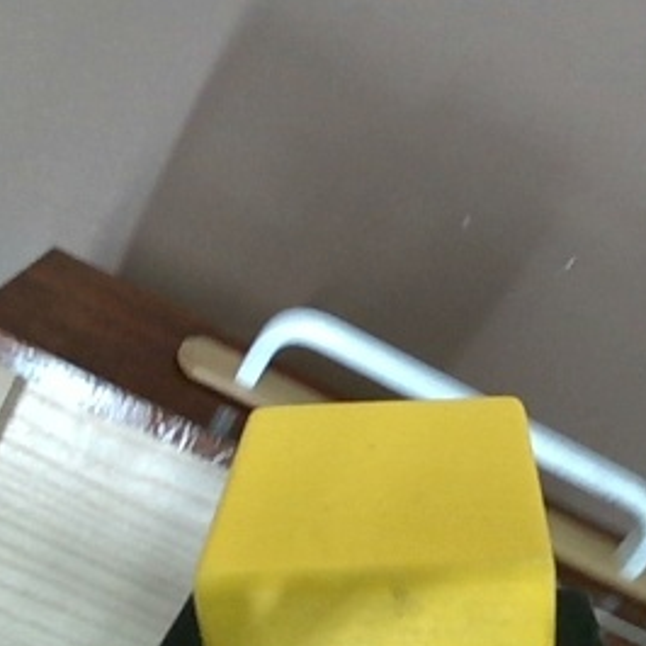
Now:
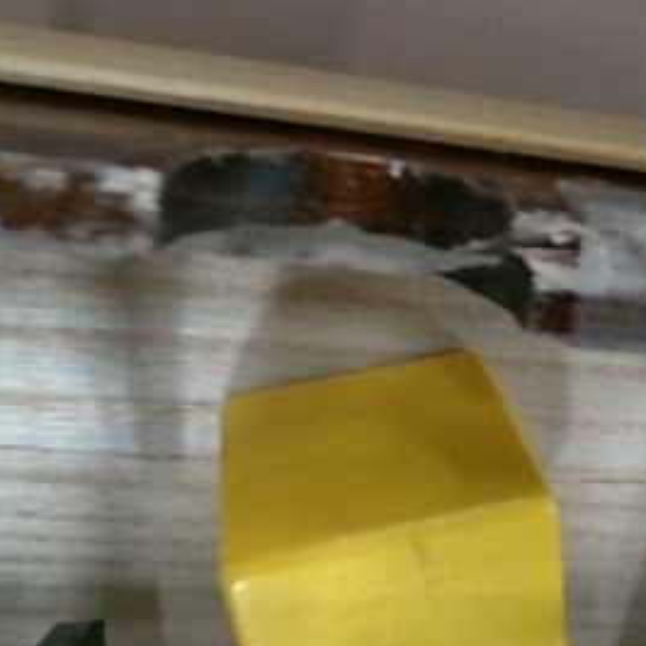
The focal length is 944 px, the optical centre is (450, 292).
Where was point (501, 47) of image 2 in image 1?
[528, 400]
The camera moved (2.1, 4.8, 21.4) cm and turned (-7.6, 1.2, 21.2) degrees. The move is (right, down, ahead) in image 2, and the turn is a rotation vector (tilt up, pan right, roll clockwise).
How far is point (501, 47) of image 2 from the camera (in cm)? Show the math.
Same point in image 1: (528, 400)
Lens distortion: small
Corrected for the turn = (528, 400) rotated by (7.6, -1.2, -21.2) degrees = (519, 245)
Shift in y = 245 - 47 = 198 px
Pixels from centre = 245 - 292 = -47 px
Depth = (focal length * move down - pixels from centre * move ahead) / shift = (944 * 4.8 - (-47) * 21.4) / 198 = (4531.2 - (-1005.8)) / 198 = 5537 / 198 = 28.0 cm
